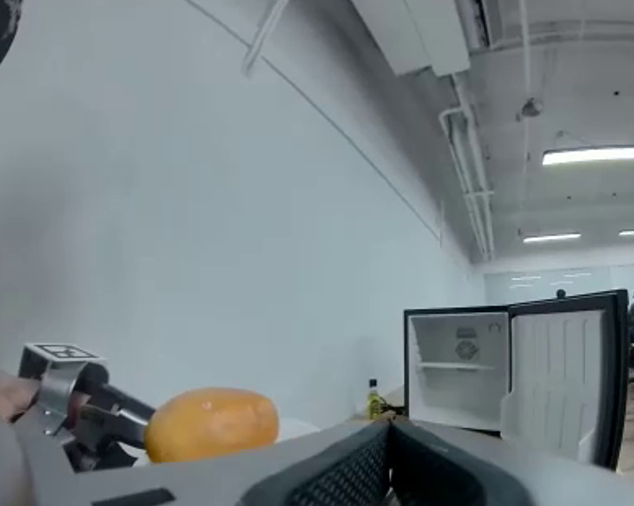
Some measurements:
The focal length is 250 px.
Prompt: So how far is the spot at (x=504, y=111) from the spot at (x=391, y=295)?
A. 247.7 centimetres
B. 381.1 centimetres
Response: A. 247.7 centimetres

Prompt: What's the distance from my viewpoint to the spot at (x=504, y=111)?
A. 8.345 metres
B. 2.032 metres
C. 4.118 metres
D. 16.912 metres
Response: B. 2.032 metres

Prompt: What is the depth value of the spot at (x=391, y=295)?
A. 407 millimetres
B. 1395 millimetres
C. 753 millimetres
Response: B. 1395 millimetres

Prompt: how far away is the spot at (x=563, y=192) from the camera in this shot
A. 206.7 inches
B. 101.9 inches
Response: B. 101.9 inches

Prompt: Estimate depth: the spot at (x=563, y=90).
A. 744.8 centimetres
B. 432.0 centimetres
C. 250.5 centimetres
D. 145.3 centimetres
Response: D. 145.3 centimetres

